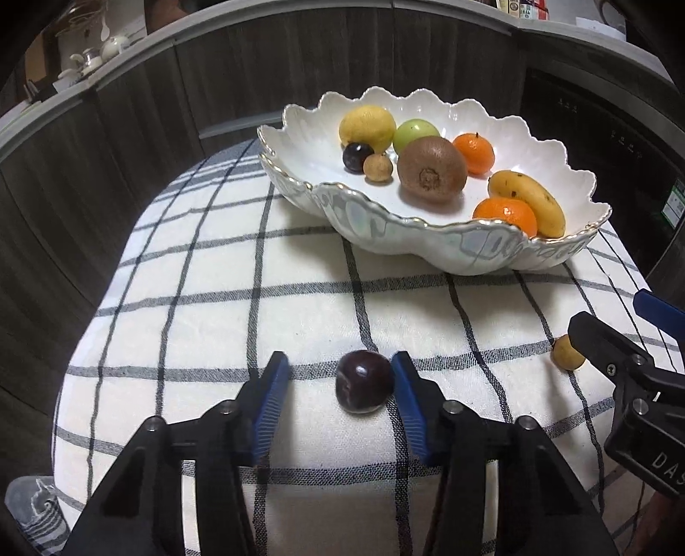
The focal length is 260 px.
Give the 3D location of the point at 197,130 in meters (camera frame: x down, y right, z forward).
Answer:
(-0.494, -0.437, 0.608)

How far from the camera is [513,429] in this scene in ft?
0.209

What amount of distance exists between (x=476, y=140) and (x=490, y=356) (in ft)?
0.671

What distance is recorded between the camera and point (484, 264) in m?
0.109

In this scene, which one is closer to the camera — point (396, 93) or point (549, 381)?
point (549, 381)

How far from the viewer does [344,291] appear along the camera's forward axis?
0.155m

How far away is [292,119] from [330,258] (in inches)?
5.75

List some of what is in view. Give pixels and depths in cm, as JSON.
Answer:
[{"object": "checked cloth", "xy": [214, 300], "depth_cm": 15.5}, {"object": "dark plum", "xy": [364, 381], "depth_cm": 10.0}]

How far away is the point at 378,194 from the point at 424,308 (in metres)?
0.108

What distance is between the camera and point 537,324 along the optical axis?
0.133m

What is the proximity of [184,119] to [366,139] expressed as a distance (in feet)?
2.349

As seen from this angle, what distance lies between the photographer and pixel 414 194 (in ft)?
0.666

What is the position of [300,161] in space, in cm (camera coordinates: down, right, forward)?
(-10.8, -3.2, 19.9)

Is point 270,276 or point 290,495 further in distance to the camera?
point 270,276

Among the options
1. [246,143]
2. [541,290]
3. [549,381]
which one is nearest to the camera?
[549,381]

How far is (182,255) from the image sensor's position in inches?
7.20

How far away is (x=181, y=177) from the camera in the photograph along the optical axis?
283mm

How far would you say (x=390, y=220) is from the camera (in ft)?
0.337
